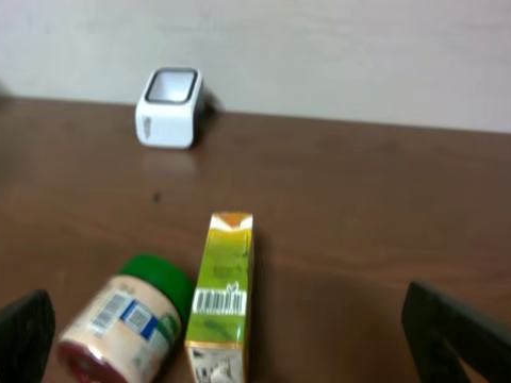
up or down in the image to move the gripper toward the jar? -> down
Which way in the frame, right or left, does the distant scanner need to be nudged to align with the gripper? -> right
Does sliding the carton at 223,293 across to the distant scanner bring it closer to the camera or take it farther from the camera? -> farther
